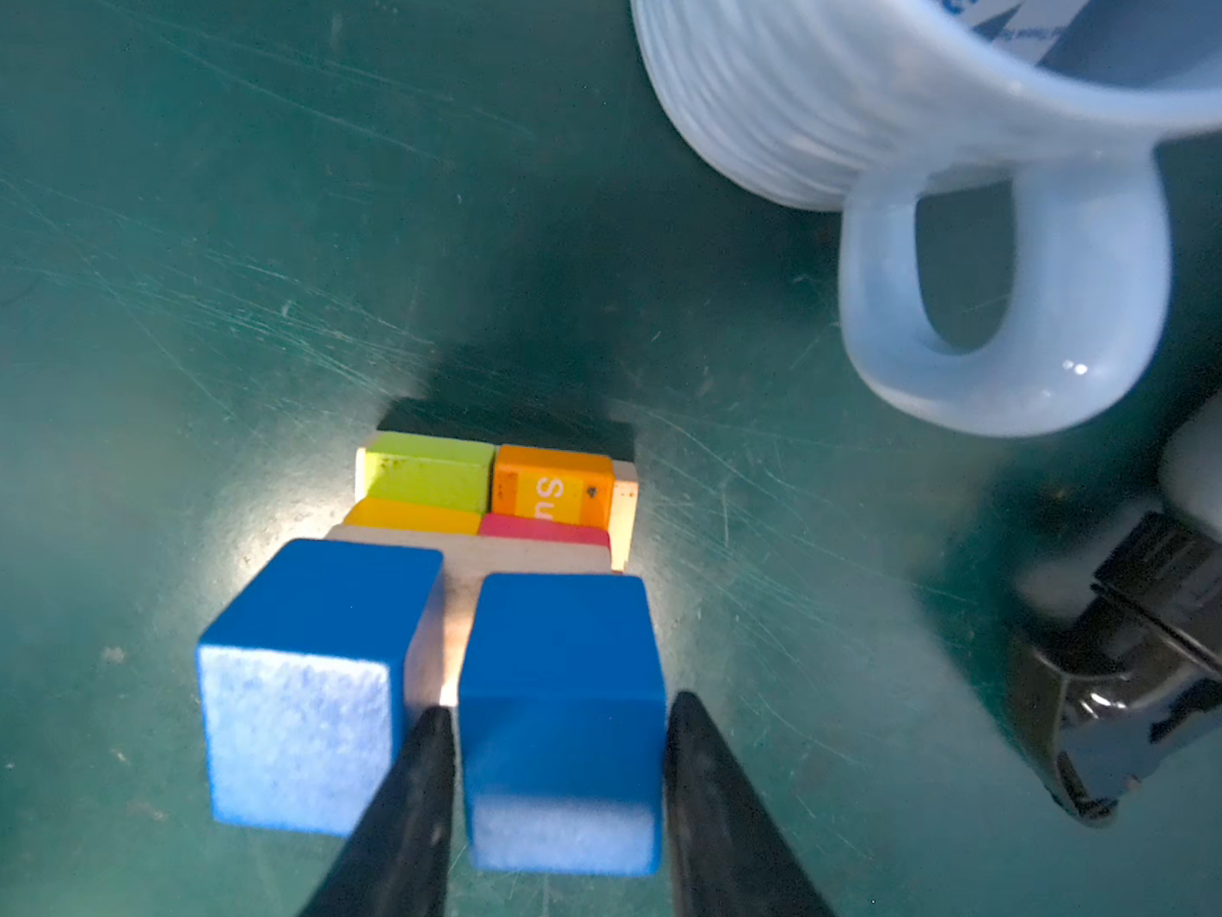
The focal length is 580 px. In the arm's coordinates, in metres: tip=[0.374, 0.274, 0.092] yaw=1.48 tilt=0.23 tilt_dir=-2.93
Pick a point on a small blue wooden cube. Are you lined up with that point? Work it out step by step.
Small blue wooden cube: pixel (564, 679)
Going straight down, the gripper lands at: (537, 733)
Gap right in the picture: about 0.005 m
Gap up in the picture: about 0.020 m
Picture right, in the arm's axes = (cos(yaw), sin(yaw)) = (cos(1.48), sin(1.48)) = (0.091, 0.996)
Picture up, in the arm's axes = (-sin(yaw), cos(yaw)) = (-0.996, 0.091)
Move = gap right * picture right + gap up * picture up = 0.005 * (0.091, 0.996) + 0.020 * (-0.996, 0.091) = (-0.019, 0.007) m
Goal = tip + move = (0.374, 0.274) + (-0.019, 0.007) = (0.355, 0.281) m
Length of the move = sqrt((-0.019)^2 + 0.007^2) = 0.02025 m
Lined up (within 0.02 m)? 0.02025 >= 0.02, so no
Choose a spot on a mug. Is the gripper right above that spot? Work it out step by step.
Mug: pixel (827, 88)
Going straight down, the gripper lands at: (537, 733)
Gap right in the picture: about 0.039 m
Gap up in the picture: about 0.092 m
Picture right, in the arm's axes = (cos(yaw), sin(yaw)) = (cos(1.48), sin(1.48)) = (0.091, 0.996)
Picture up, in the arm's axes = (-sin(yaw), cos(yaw)) = (-0.996, 0.091)
Move = gap right * picture right + gap up * picture up = 0.039 * (0.091, 0.996) + 0.092 * (-0.996, 0.091) = (-0.088, 0.047) m
Goal = tip + move = (0.374, 0.274) + (-0.088, 0.047) = (0.286, 0.321) m
Length of the move = sqrt((-0.088)^2 + 0.047^2) = 0.100 m
Lined up (within 0.02 m)? 0.100 >= 0.02, so no
